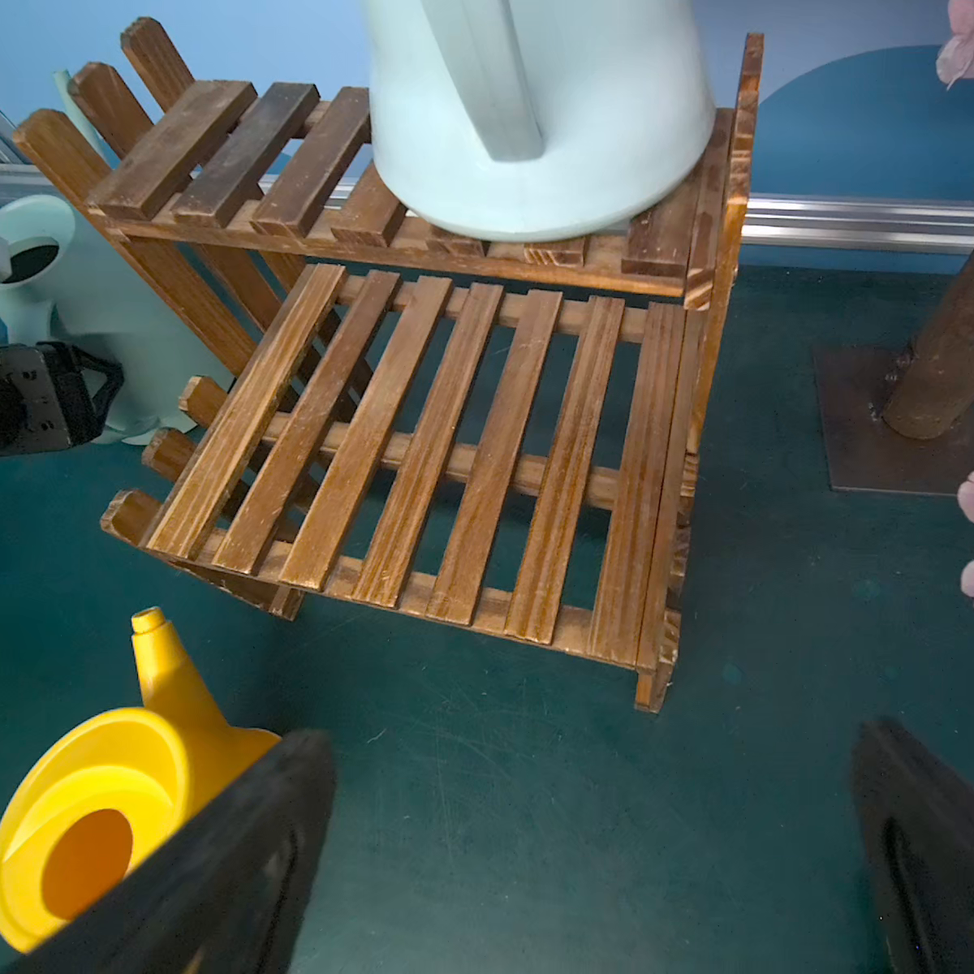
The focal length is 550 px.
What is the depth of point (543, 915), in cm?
33.4
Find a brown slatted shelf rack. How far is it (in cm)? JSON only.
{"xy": [248, 525], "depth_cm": 30.6}
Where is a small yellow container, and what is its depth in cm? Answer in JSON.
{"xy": [145, 762], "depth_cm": 28.4}
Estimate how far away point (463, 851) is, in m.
0.353
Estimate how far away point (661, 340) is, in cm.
34.1
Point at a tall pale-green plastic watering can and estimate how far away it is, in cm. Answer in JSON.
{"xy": [508, 157], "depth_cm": 18.2}
